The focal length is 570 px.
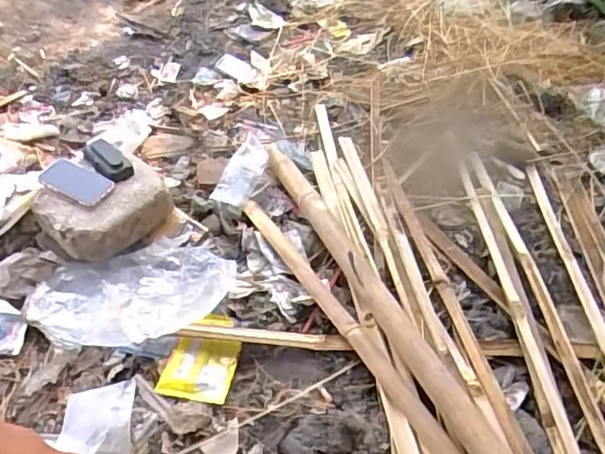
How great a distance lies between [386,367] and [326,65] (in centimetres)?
82.2

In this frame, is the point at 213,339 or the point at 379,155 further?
the point at 379,155

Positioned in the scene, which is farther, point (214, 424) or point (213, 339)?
point (213, 339)

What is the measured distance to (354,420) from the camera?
30.98 inches

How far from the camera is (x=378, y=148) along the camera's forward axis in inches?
46.53

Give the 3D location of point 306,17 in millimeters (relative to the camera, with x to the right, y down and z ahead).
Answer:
(9, -566, 1538)

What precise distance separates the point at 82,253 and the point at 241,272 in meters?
0.270

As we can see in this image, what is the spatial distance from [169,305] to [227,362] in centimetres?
12.9

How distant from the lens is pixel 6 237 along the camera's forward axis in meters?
0.995

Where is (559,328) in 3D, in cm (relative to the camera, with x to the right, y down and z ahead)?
(37.4, 14.7, 88.1)

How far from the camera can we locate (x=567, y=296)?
37.70 inches

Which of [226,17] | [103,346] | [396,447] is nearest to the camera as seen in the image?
[396,447]

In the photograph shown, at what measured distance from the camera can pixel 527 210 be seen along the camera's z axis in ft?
3.534

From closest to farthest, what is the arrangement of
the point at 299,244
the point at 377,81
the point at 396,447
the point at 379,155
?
the point at 396,447
the point at 299,244
the point at 379,155
the point at 377,81

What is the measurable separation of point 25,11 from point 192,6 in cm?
44.3

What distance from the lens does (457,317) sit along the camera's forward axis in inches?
35.34

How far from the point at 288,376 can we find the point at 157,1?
114.3cm

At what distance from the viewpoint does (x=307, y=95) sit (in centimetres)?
129.5

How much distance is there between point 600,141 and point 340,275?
667mm

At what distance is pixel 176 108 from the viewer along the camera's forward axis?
49.57 inches

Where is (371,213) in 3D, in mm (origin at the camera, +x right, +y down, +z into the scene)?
(122, -24, 1044)

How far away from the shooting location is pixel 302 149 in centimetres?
120.6

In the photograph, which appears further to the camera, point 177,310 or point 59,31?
point 59,31
